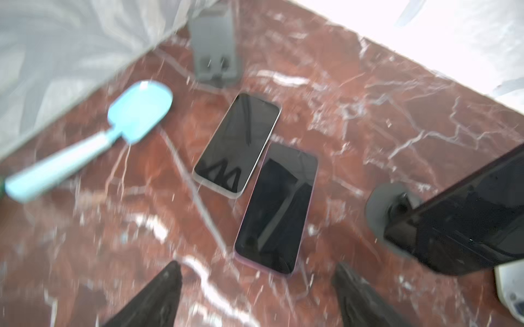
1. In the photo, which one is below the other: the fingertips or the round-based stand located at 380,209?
the fingertips
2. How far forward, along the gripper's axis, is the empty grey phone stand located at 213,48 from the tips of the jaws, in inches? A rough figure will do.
9 in
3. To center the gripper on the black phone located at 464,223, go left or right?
right
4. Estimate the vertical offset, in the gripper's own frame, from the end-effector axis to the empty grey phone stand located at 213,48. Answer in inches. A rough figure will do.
up: 4 in
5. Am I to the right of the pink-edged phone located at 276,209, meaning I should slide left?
no
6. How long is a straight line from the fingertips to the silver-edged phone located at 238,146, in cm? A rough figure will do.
18 cm
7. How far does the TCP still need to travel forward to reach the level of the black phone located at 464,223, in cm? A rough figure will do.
5 cm
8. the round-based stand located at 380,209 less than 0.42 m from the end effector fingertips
yes
